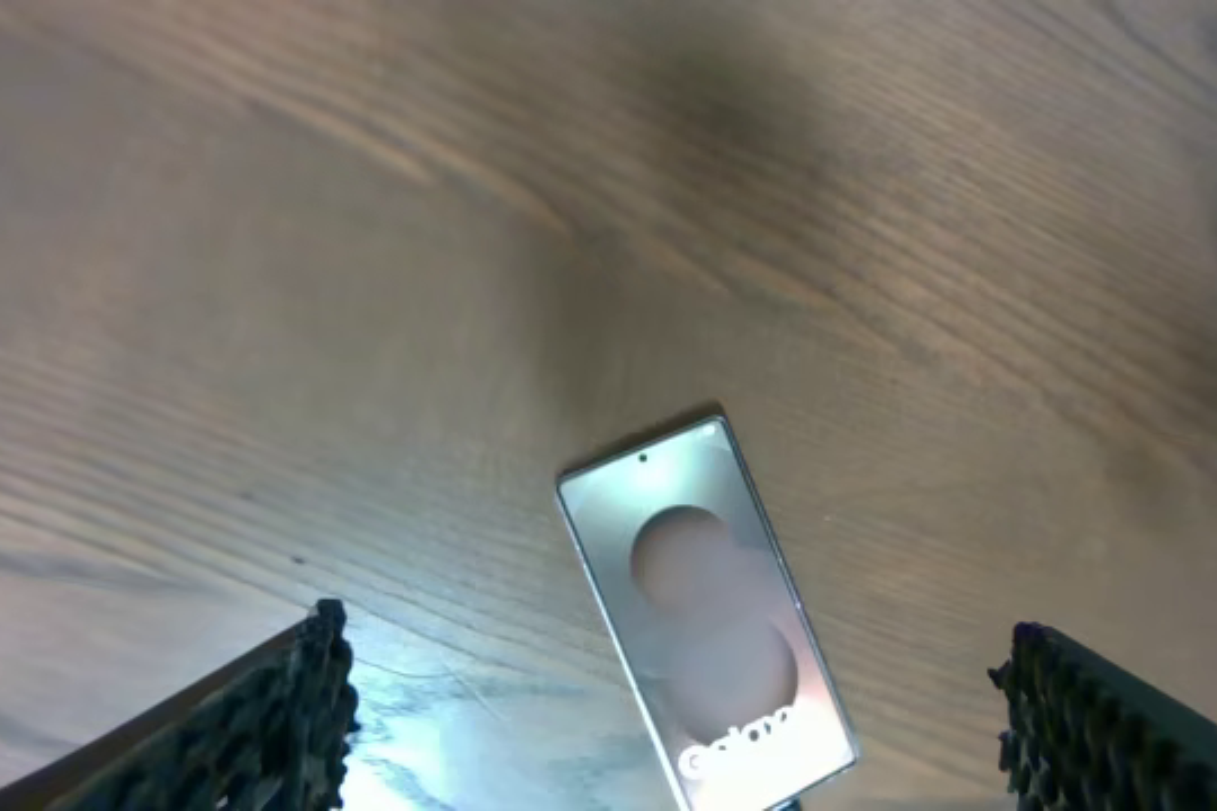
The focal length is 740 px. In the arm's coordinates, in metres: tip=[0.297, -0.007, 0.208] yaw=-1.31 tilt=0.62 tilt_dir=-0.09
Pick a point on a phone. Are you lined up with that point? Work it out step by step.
Phone: pixel (688, 577)
Where the gripper would land if lowered straight down: (568, 549)
Offset right in the image ≈ 0.050 m
Offset up in the image ≈ -0.011 m
Image right, in the arm's axes = (cos(yaw), sin(yaw)) = (cos(-1.31), sin(-1.31)) = (0.258, -0.966)
Image up, in the arm's axes = (-sin(yaw), cos(yaw)) = (0.966, 0.258)
Move = offset right × image right + offset up × image up = 0.050 × (0.258, -0.966) + (-0.011) × (0.966, 0.258) = (0.002, -0.051) m
New position = tip + move = (0.297, -0.007) + (0.002, -0.051) = (0.299, -0.058) m
Length of the move = √(0.002² + (-0.051)²) = 0.051 m
Lined up (within 0.02 m)? 0.051 ≥ 0.02, so no
